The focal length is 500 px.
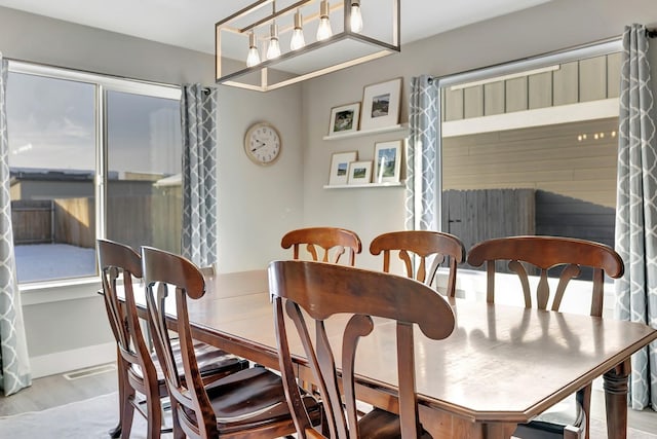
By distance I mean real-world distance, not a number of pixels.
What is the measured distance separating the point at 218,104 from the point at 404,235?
2466mm

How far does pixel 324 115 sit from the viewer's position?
457cm

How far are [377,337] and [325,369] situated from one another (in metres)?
0.38

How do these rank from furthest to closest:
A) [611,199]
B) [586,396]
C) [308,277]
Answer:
[611,199] > [586,396] > [308,277]

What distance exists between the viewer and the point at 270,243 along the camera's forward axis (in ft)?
15.0

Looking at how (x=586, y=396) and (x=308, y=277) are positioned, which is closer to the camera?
(x=308, y=277)

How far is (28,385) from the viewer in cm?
313

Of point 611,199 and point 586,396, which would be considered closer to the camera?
point 586,396

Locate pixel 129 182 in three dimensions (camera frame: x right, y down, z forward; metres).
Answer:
(-1.51, -0.28, 3.83)

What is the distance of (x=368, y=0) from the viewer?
303 cm

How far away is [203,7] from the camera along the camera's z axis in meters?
3.13

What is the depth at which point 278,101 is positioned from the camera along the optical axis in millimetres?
4602

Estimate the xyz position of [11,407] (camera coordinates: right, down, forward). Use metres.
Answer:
(-1.77, 1.05, 2.80)

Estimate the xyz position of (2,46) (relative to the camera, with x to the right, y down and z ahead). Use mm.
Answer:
(-2023, -1070, 3119)

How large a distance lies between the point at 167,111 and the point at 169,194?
0.67 metres

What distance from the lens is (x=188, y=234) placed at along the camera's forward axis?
3.83 m

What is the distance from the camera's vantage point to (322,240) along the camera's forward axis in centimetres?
268

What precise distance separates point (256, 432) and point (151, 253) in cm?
62

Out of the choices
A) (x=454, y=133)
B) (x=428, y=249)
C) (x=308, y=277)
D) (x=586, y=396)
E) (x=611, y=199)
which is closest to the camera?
(x=308, y=277)

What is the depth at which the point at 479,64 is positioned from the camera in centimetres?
344

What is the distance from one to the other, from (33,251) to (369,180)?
2.52 m

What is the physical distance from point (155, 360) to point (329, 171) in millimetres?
2721

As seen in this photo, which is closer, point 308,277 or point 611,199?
point 308,277
